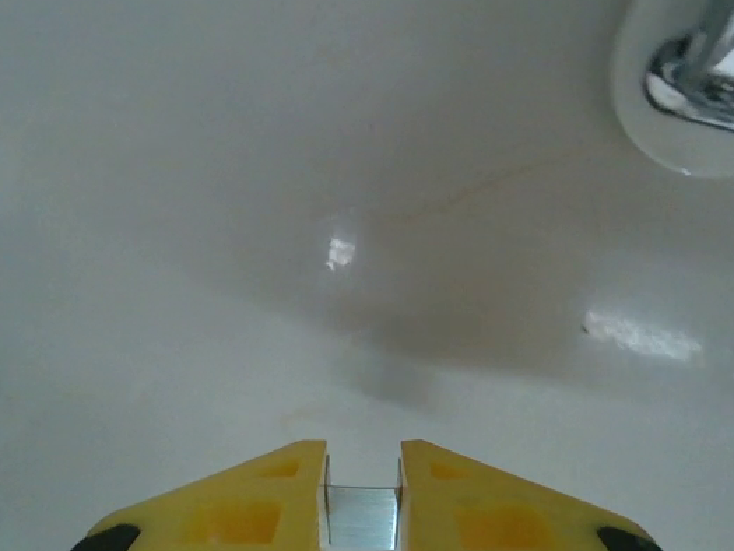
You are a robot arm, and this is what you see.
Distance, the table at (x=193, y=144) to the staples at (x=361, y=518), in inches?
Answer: 2.8 inches.
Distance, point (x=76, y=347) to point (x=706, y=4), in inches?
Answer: 5.5 inches.
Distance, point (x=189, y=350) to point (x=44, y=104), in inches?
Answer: 2.3 inches.
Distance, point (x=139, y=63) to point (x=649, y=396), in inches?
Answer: 4.2 inches.
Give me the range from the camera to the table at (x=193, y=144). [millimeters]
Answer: 99 millimeters.
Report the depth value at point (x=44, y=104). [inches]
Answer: 4.0 inches.
